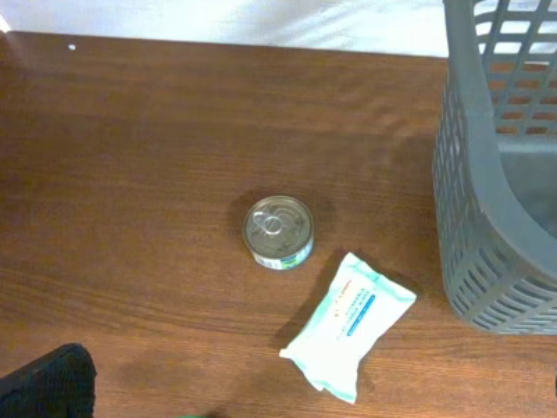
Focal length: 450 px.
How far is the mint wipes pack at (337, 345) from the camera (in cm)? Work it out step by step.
Real size ≈ 12.5 cm
Edge pixels: (312, 384), (381, 277)
Apparent size = √((381 − 312)² + (384 − 277)²) = 127 px
Depth = focal length × real size / apparent size = 450 × 12.5 / 127 = 44.3 cm
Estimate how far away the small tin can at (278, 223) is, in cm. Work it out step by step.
Real size ≈ 7.9 cm
Edge pixels: (278, 196), (278, 268)
Apparent size = 268 − 196 = 72 px
Depth = focal length × real size / apparent size = 450 × 7.9 / 72 = 49.4 cm
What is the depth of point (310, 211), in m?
0.53
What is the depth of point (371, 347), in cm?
45.7
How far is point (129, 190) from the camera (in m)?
0.54
